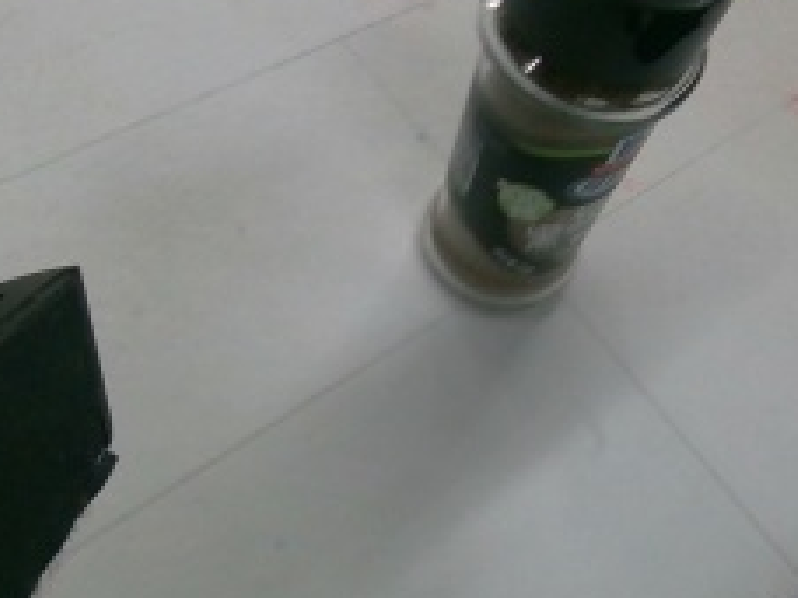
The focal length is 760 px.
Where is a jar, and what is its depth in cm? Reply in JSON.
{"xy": [561, 141], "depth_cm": 13.9}
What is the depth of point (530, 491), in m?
0.178
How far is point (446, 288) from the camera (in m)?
0.196
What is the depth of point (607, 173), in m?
0.149
